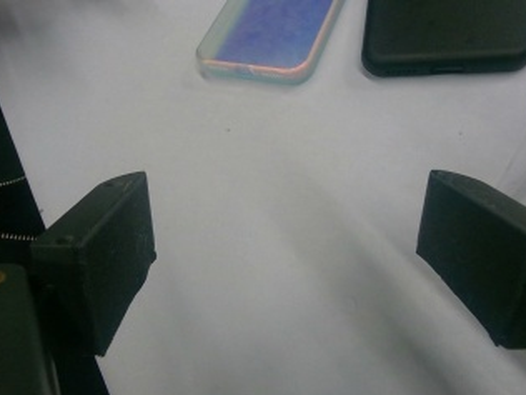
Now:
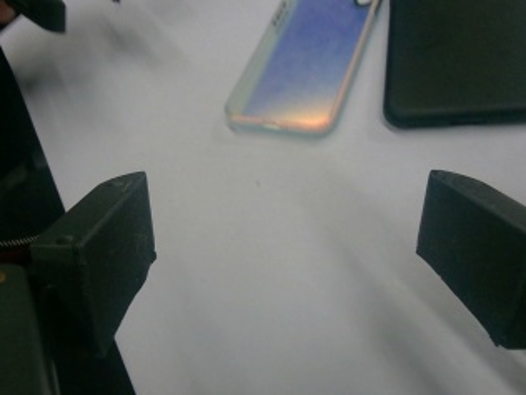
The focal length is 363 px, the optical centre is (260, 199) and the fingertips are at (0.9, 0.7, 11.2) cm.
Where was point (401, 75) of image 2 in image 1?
[381, 20]
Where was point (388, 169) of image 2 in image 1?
[365, 116]
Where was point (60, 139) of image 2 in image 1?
[14, 87]
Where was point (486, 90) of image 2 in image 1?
[467, 37]
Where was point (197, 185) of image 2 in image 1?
[164, 134]
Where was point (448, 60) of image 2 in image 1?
[430, 6]
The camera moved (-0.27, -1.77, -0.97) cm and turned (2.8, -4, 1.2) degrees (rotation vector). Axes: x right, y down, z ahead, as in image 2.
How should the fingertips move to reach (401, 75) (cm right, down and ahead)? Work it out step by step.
Match in image 1: (381, 20)
Lens distortion: small
Corrected for the turn = (381, 20) rotated by (-2.8, 4, -1.2) degrees = (403, 35)
Shift in y = 35 - 75 = -40 px
Pixels from centre = 35 - 199 = -164 px
Depth = (focal length * move down - pixels from centre * move ahead) / shift = (363 * (-1.77) - (-164) * (-0.97)) / (-40) = (-642.51 - 159.08) / (-40) = -801.59 / (-40) = 20.0 cm
Right of the camera = (x - centre x) * depth / focal length = (401 - 260) * 20.0 / 363 = 7.8 cm
Down from the camera = (y - centre y) * depth / focal length = (75 - 199) * 20.0 / 363 = -6.8 cm
Offset = (right, down, depth) - fingertips = (7.8, -6.8, 20.0) - (0.9, 0.7, 11.2) = (6.9, -7.5, 8.8) cm
Is that point where the fingertips would close? no
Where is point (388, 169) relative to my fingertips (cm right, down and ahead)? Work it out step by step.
Match in image 1: (365, 116)
Lens distortion: small
Corrected for the turn = (365, 116) rotated by (-2.8, 4, -1.2) degrees = (390, 130)
Shift in y = 130 - 169 = -39 px
Pixels from centre = 130 - 199 = -69 px
Depth = (focal length * move down - pixels from centre * move ahead) / shift = (363 * (-1.77) - (-69) * (-0.97)) / (-39) = (-642.51 - 66.93) / (-39) = -709.44 / (-39) = 18.2 cm
Right of the camera = (x - centre x) * depth / focal length = (388 - 260) * 18.2 / 363 = 6.4 cm
Down from the camera = (y - centre y) * depth / focal length = (169 - 199) * 18.2 / 363 = -1.5 cm
Offset = (right, down, depth) - fingertips = (6.4, -1.5, 18.2) - (0.9, 0.7, 11.2) = (5.5, -2.2, 7.0) cm
Is that point where the fingertips would close? no
